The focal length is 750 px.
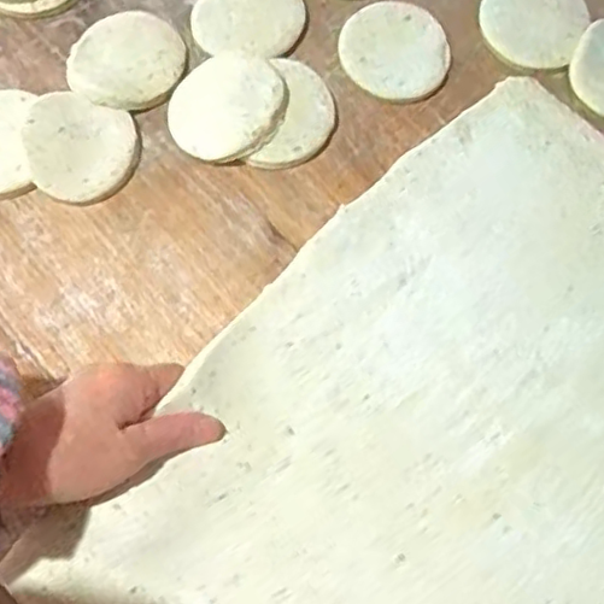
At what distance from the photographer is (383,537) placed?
1.346 feet

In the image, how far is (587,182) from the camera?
480 millimetres

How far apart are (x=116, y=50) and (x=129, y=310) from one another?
0.601 ft

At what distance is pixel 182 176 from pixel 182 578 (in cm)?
24.3

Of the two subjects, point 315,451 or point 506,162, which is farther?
point 506,162

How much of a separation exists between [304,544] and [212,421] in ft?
0.270

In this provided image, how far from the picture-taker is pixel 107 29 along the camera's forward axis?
512mm

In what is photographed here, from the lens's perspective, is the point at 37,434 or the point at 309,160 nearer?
the point at 37,434

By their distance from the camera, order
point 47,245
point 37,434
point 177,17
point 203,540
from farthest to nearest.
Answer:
1. point 177,17
2. point 47,245
3. point 203,540
4. point 37,434

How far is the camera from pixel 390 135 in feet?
1.638

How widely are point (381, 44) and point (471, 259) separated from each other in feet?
0.540

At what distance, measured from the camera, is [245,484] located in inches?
16.33

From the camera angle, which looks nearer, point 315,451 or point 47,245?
point 315,451

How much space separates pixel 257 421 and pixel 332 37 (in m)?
0.277

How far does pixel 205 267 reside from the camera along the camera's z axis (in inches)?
18.58

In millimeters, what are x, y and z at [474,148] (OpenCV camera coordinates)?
(112, -100, 487)

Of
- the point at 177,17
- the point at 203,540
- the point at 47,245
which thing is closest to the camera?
the point at 203,540

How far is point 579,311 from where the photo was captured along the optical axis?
0.454m

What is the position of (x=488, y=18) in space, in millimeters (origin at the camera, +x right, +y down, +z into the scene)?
(131, -198, 520)

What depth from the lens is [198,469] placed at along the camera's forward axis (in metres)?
0.411

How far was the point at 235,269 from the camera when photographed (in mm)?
472

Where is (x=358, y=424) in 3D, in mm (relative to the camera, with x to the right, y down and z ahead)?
(32, 70, 430)

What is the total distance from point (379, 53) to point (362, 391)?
23.2cm
